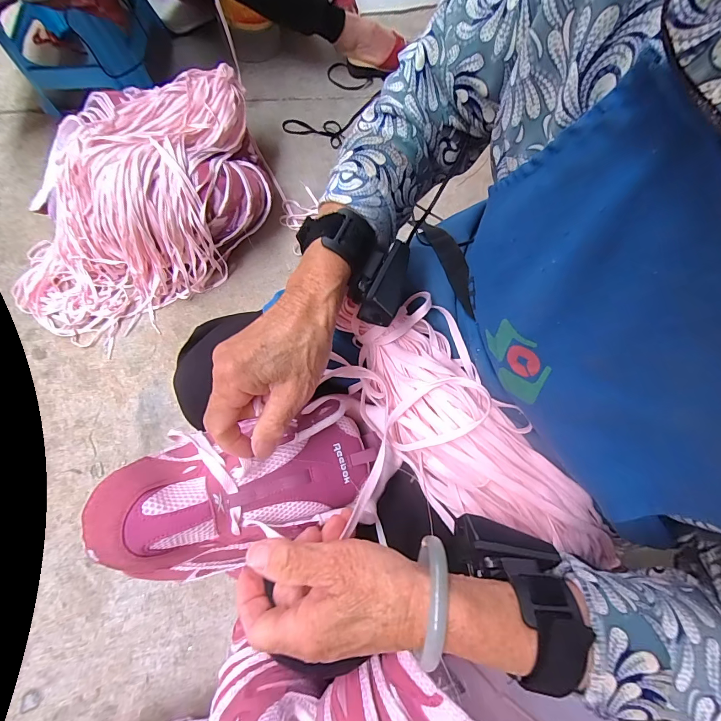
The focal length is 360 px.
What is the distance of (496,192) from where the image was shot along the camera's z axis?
275mm

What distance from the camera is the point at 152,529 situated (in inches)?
9.67

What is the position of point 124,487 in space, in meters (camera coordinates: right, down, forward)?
(-0.165, 0.089, 0.253)

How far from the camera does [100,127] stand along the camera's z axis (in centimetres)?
66.5

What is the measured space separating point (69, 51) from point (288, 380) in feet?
4.76

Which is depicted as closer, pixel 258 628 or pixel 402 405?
pixel 258 628

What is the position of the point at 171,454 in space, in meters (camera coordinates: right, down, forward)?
(-0.157, 0.078, 0.301)

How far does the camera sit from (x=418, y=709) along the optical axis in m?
0.28

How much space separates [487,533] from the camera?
0.26 m

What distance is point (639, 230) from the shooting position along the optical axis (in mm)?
172

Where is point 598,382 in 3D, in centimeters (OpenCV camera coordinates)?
(14.6, 1.3, 22.4)

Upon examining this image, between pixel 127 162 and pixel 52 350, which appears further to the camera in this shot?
pixel 52 350

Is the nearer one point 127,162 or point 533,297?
point 533,297

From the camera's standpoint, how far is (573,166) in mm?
189

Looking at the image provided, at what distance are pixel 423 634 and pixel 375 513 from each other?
12.0 centimetres

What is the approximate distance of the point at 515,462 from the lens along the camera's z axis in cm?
30.8

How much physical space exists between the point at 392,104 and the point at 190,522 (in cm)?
33.7

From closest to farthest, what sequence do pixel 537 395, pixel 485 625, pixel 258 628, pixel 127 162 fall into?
1. pixel 485 625
2. pixel 258 628
3. pixel 537 395
4. pixel 127 162

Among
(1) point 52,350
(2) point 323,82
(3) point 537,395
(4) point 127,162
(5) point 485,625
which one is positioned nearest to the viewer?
(5) point 485,625

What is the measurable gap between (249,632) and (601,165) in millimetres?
322

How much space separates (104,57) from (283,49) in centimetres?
42.9

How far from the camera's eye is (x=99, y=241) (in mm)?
728

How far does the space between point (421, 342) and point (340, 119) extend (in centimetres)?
88.1
